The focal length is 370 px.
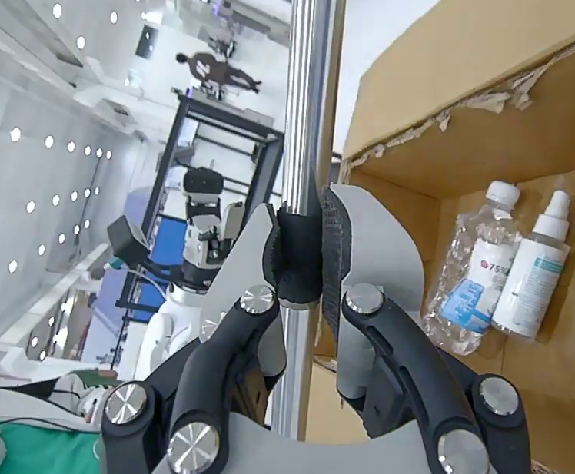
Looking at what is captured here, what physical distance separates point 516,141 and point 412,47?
14.0 centimetres

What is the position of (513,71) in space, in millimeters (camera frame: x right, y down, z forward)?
(143, -107, 214)

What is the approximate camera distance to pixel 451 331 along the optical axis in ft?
1.182

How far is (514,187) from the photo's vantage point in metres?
0.350

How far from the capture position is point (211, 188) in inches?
21.27

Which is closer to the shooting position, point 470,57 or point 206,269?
point 470,57

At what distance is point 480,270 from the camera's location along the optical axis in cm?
34.0

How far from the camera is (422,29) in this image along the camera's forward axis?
0.331m

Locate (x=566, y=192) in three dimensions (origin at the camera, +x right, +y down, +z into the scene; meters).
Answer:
(0.258, -0.039, 0.311)

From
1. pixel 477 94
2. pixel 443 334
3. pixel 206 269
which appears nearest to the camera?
pixel 477 94

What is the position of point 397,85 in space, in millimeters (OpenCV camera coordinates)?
(105, -153, 357)

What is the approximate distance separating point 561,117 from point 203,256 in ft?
1.465

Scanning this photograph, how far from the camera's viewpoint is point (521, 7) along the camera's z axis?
0.691ft

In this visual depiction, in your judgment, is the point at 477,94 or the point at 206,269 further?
the point at 206,269

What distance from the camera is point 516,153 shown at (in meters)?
0.309

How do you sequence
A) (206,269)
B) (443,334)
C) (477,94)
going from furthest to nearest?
(206,269) → (443,334) → (477,94)

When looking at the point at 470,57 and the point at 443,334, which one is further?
the point at 443,334

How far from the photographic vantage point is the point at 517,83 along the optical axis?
22.1 centimetres

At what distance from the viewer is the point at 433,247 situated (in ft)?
1.517

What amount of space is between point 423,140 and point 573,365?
0.765 ft

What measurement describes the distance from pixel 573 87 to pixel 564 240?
14.3 centimetres

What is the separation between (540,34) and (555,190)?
0.156 metres

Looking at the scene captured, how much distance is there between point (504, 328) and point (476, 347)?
45mm
